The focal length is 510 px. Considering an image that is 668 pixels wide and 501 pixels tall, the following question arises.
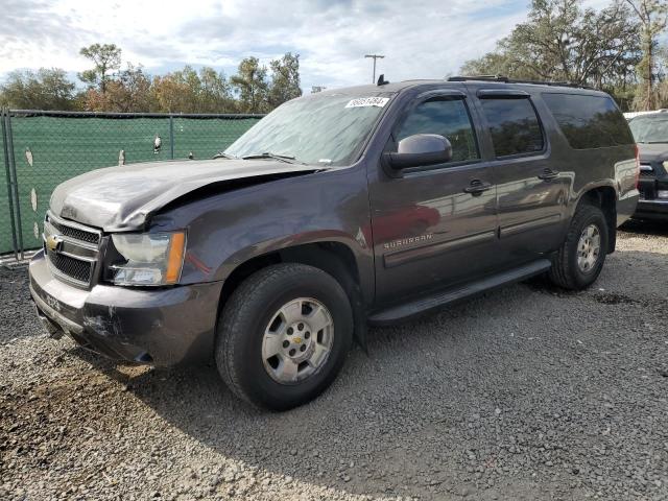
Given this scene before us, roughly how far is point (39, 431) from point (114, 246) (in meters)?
1.14

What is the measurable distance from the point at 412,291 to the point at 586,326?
172 centimetres

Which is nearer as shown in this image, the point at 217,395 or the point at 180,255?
the point at 180,255

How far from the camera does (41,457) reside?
2.59 meters

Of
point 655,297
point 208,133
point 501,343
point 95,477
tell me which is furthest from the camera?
point 208,133

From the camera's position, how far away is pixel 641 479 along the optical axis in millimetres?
2385

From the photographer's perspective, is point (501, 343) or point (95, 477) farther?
point (501, 343)

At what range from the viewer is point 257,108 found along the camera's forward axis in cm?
6381

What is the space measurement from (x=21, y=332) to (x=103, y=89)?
69.5 meters

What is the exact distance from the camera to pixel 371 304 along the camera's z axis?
3355mm

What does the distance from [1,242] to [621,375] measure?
687cm

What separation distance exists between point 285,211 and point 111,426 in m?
1.55

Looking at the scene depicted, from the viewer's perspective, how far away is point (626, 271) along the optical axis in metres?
5.87

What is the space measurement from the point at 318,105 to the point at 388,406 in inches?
90.8

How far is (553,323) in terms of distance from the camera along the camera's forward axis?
171 inches

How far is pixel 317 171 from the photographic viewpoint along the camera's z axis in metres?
3.05

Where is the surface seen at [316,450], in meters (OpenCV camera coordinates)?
(-0.09, 1.04, 2.66)

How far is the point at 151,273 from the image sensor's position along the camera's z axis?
8.25 ft

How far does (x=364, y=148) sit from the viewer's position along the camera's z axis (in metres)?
3.25

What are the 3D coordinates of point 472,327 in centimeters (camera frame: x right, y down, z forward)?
(115, 64, 425)

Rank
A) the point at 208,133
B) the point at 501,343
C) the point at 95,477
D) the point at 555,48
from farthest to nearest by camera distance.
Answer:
the point at 555,48 → the point at 208,133 → the point at 501,343 → the point at 95,477

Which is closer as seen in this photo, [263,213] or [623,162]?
[263,213]

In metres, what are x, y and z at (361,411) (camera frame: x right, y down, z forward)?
(0.16, 0.95, 3.00)
